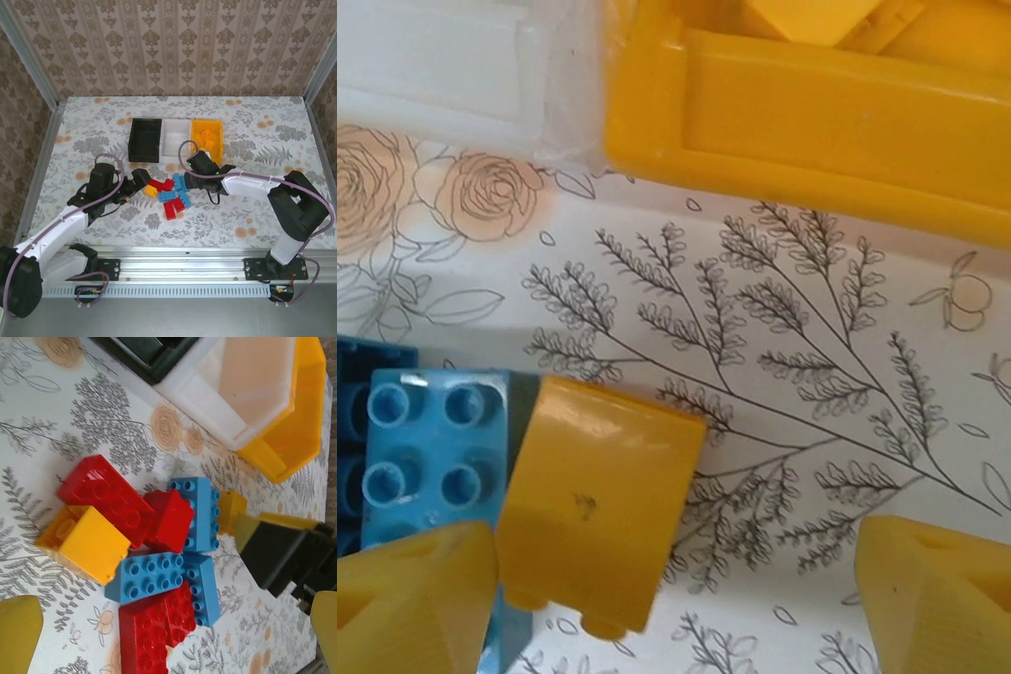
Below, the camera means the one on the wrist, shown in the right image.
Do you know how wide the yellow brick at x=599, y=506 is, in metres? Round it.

0.03

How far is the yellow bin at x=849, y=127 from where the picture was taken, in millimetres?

94

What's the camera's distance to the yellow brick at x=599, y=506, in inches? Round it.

4

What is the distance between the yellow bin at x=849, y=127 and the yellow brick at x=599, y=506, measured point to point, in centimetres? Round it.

8

